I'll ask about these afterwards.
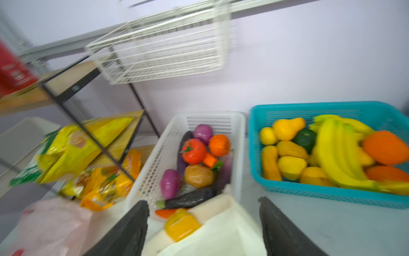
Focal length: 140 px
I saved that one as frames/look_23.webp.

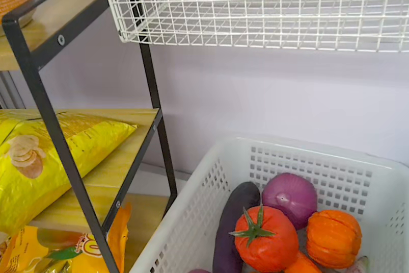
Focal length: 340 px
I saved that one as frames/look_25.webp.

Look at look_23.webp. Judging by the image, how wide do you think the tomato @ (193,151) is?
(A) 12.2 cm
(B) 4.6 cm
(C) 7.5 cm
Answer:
C
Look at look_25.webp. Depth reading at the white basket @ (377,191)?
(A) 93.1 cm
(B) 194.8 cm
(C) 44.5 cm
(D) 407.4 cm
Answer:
C
